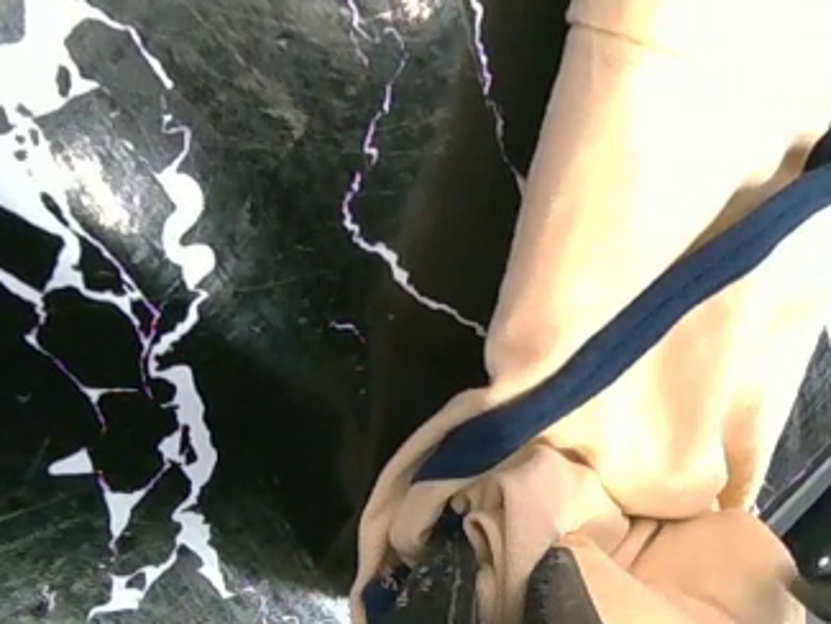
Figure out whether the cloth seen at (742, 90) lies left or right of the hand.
Right.
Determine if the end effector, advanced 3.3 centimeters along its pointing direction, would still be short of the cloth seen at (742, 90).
Yes.
